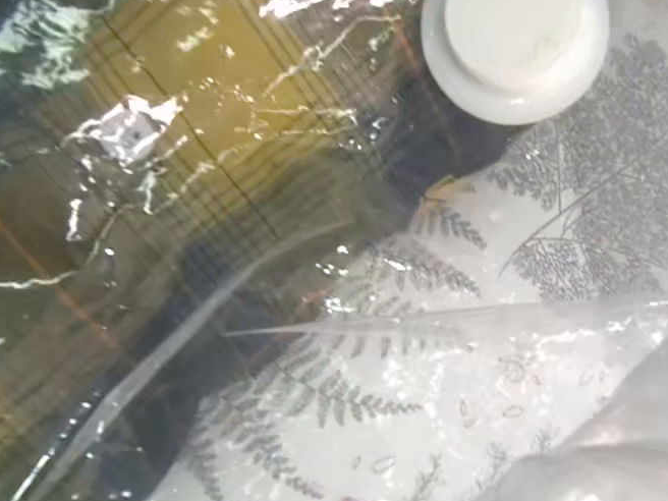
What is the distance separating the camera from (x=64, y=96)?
0.628 feet

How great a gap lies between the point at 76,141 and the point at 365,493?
12.5cm

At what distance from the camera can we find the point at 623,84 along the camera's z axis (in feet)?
0.940

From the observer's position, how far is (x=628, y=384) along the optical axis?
25.2 cm

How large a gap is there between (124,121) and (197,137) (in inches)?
0.67

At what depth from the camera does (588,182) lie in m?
0.271

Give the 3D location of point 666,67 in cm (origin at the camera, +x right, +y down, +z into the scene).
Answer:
(14.9, -7.9, 29.3)

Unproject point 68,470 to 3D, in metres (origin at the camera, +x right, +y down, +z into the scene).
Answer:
(-0.068, 0.057, 0.210)

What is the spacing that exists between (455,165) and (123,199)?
111 millimetres

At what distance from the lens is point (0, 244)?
18.9 cm

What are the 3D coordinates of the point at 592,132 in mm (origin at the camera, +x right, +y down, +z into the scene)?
(108, -47, 277)

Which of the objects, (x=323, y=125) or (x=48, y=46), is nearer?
(x=48, y=46)

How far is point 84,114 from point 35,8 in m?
0.023

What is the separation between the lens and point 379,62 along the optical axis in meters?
0.225

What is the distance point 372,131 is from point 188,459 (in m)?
0.111

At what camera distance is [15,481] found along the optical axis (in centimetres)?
20.0

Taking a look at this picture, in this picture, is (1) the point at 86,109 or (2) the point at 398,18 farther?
(2) the point at 398,18

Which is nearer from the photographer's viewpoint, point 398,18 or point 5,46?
point 5,46

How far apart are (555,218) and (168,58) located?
14.5cm

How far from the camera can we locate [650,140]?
282 mm

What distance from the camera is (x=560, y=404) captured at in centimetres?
24.6
